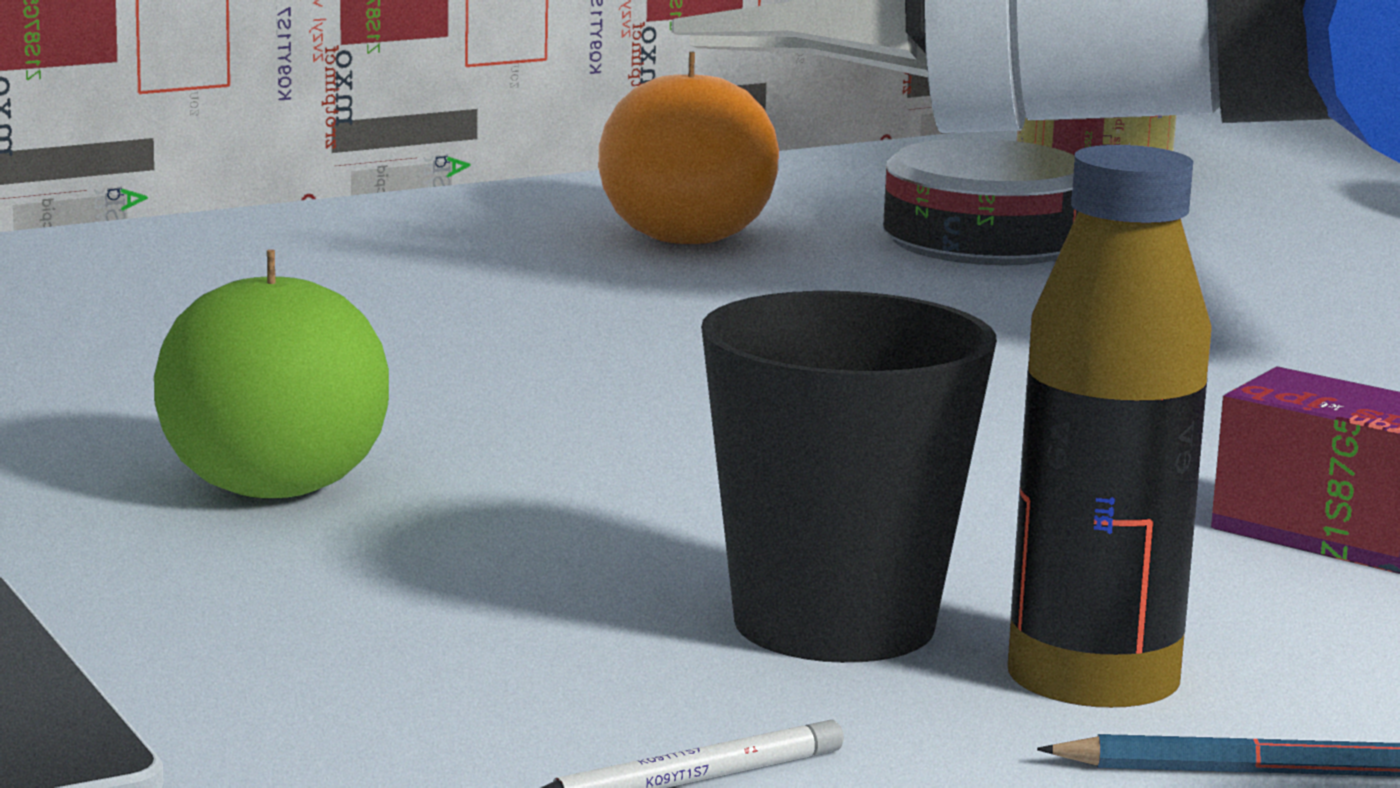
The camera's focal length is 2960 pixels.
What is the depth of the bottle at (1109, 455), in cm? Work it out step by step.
Actual size ≈ 14.6 cm
Endpoints: (1089, 706), (1135, 146)
Apparent size = √((1135 − 1089)² + (706 − 146)²) = 562 px
Depth = focal length × actual size ÷ apparent size = 2960 × 14.6 ÷ 562 = 76.9 cm
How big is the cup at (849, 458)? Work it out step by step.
Actual size ≈ 10.8 cm
Endpoints: (849, 291), (849, 662)
Apparent size = 662 − 291 = 371 px
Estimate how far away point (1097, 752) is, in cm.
73.5
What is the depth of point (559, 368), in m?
1.046
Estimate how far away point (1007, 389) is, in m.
1.040
